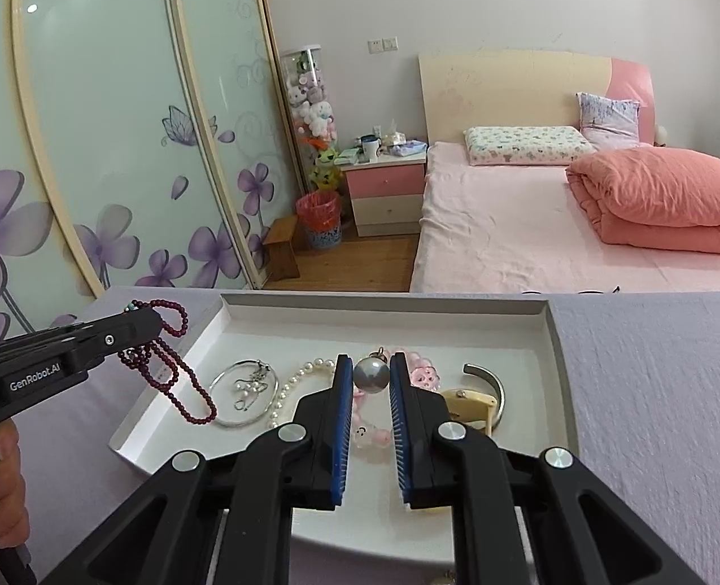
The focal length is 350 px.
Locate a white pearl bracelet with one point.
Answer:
[294, 380]

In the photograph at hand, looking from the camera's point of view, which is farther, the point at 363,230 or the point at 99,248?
the point at 363,230

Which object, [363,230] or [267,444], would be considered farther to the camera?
[363,230]

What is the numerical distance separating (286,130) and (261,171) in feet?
1.410

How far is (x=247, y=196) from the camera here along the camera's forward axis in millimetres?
1697

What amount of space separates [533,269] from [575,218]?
384mm

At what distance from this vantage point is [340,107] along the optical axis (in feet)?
6.342

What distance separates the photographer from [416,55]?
64.96 inches

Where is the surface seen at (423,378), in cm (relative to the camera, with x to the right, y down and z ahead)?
(4.6, 6.3, 24.6)

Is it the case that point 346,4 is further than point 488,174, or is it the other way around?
point 346,4

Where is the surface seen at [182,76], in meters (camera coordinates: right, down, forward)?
(-0.781, -0.918, 1.147)

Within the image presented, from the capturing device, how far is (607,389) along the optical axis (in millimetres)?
212

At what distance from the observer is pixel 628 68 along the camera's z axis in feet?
4.126

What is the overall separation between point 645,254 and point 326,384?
1027 mm

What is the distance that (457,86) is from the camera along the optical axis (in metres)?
1.652

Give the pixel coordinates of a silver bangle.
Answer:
[244, 394]

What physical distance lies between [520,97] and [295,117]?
132.5 centimetres

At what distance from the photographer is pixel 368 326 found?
316mm

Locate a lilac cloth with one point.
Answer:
[683, 391]

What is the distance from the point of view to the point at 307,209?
1896 millimetres

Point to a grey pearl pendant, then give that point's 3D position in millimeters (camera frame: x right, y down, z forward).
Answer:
(371, 375), at (4, 30, 124)
